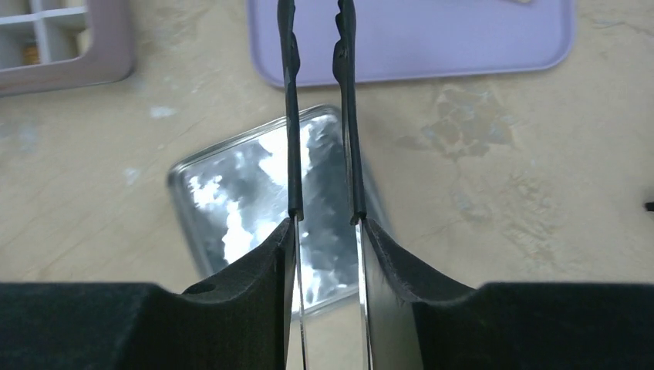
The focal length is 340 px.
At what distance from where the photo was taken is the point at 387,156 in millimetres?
332

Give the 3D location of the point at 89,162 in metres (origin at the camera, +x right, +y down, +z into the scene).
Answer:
(-0.243, -0.028, 0.330)

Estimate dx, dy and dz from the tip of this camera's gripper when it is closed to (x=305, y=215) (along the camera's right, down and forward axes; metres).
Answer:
(-0.025, 0.009, 0.180)

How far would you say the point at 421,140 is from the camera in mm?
331

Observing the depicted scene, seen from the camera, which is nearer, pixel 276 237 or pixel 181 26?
pixel 276 237

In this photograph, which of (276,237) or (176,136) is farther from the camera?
(176,136)

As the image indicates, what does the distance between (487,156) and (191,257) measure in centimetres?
31.2

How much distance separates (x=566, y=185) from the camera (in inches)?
13.14

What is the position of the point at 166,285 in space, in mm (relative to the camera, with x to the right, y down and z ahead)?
(-169, 96, 337)

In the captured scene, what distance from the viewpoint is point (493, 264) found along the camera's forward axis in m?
0.338

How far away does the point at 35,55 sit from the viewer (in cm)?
30.2

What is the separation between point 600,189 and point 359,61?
27.4 centimetres

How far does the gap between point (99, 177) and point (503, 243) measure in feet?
1.348

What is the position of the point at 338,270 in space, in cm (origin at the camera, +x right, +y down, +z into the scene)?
(0.5, 7.9, 33.3)

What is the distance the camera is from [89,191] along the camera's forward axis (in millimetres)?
332

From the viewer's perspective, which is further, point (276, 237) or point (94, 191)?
point (94, 191)

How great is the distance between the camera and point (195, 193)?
32.8 centimetres

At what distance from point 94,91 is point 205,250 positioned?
0.192 metres

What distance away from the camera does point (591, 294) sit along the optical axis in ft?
0.110

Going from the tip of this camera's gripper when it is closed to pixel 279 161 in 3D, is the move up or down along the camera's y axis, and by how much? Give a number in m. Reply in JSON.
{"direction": "up", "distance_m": 0.044}

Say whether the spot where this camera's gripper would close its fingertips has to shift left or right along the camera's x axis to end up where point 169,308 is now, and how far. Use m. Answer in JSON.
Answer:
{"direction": "left", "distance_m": 0.017}

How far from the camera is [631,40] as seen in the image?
32.7 centimetres

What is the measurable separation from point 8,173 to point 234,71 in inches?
9.76

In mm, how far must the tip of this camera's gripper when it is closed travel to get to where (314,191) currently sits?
180

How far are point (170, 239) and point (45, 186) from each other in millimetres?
136
